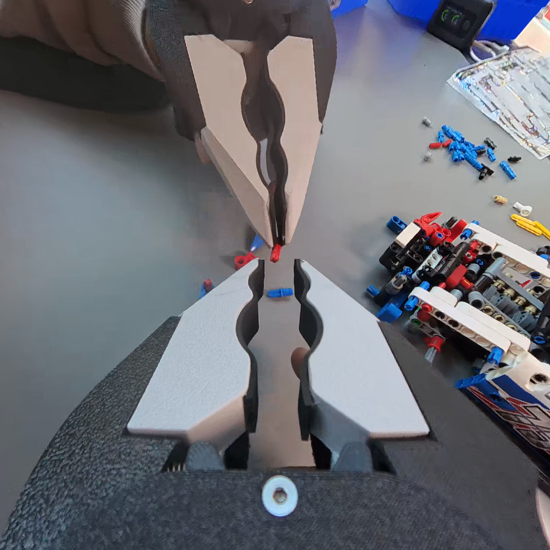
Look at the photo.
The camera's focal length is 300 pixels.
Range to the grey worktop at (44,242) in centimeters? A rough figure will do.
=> about 18 centimetres
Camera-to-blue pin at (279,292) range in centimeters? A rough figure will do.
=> about 19 centimetres
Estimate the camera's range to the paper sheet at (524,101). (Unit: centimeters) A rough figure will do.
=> about 40 centimetres
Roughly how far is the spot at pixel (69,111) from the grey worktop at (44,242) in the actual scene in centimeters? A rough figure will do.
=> about 12 centimetres
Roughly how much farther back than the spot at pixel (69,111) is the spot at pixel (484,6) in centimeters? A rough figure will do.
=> about 20 centimetres
